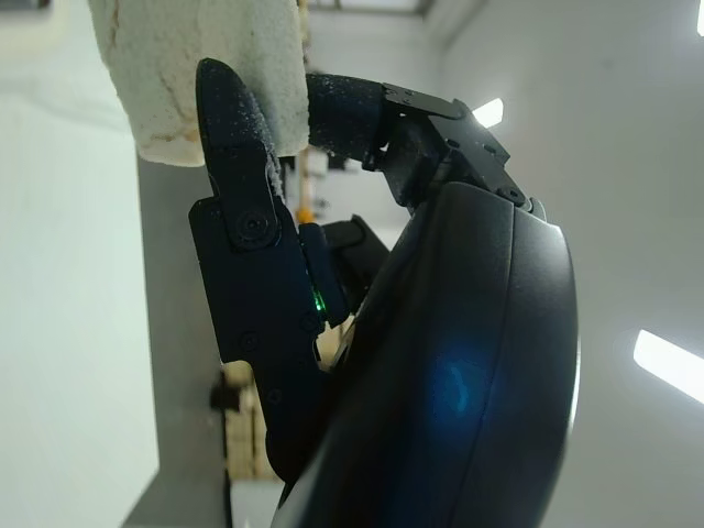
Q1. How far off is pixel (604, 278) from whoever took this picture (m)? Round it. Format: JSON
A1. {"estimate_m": 2.33}

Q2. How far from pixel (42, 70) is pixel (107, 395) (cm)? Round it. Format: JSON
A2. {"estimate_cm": 46}

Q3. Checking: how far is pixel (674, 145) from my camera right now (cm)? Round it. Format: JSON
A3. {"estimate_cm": 200}

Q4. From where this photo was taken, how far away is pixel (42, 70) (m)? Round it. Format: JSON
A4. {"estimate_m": 0.36}

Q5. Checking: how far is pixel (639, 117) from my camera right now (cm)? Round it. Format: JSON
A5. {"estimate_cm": 220}

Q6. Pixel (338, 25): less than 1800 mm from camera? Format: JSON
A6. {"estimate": false}

